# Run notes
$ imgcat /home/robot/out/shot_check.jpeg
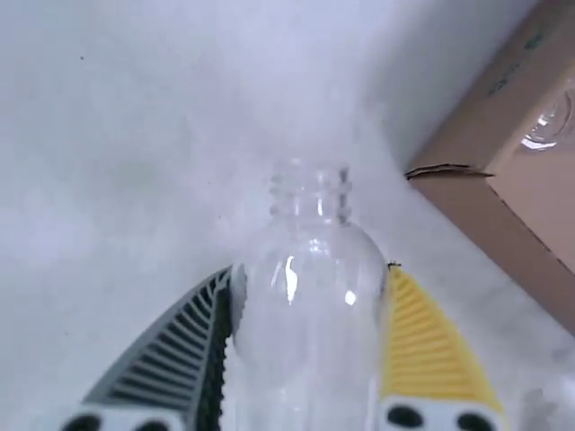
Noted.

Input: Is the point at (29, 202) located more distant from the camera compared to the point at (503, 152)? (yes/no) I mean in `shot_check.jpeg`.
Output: yes
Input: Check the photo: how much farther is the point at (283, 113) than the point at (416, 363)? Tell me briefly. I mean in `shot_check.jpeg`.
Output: Close to 8.3 centimeters.
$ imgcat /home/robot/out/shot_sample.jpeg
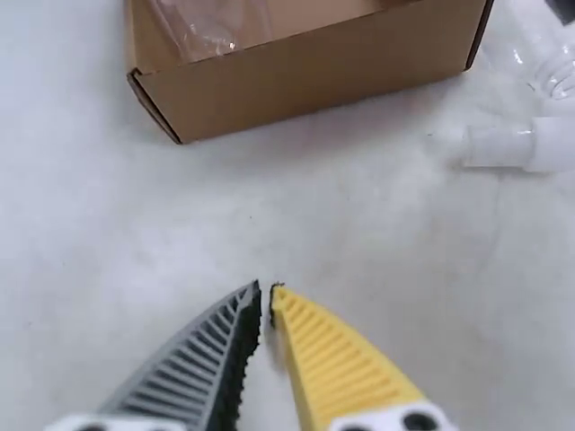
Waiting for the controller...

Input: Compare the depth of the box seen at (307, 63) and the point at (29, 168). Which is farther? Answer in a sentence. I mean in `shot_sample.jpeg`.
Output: The farther one is the point at (29, 168).
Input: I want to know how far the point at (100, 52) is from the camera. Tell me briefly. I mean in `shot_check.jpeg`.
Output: About 16.0 centimeters.
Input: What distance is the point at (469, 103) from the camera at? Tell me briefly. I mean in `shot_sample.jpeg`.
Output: Maybe 20.1 centimeters.
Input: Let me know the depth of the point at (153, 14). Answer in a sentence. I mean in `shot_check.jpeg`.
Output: I'd say 16.4 centimeters.
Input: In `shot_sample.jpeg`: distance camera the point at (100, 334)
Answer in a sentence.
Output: It's 18.2 centimeters away.
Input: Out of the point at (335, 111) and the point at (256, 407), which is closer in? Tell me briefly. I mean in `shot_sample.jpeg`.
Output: Should be the point at (256, 407).
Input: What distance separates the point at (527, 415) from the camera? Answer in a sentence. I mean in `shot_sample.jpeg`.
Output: It's about 14.4 centimeters away.
